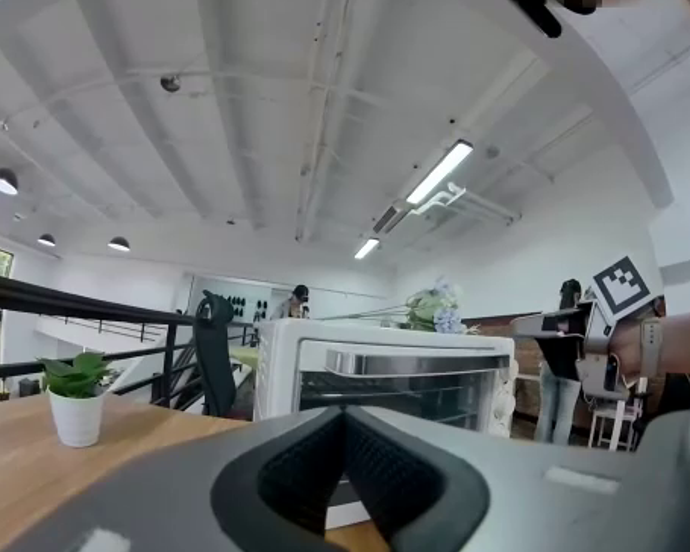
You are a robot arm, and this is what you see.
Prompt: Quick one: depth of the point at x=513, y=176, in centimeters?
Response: From the viewpoint of this photo, the point at x=513, y=176 is 270.6 centimeters away.

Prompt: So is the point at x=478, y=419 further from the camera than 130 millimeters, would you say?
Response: yes

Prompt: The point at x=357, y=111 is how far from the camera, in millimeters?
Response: The estimated depth of the point at x=357, y=111 from the camera is 2475 millimeters.

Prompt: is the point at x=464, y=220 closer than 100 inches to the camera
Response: no

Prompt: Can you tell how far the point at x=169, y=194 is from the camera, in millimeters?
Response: Relative to the camera, the point at x=169, y=194 sits at a depth of 4464 millimeters.

